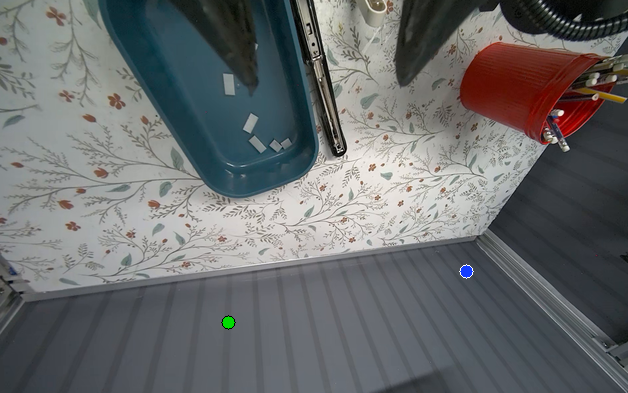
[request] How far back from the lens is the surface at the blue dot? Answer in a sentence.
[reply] That's 26.0 inches.
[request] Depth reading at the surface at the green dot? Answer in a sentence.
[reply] I'd estimate 18.1 inches.
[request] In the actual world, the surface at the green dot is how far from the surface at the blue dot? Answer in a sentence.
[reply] That's roughly 26.5 inches.
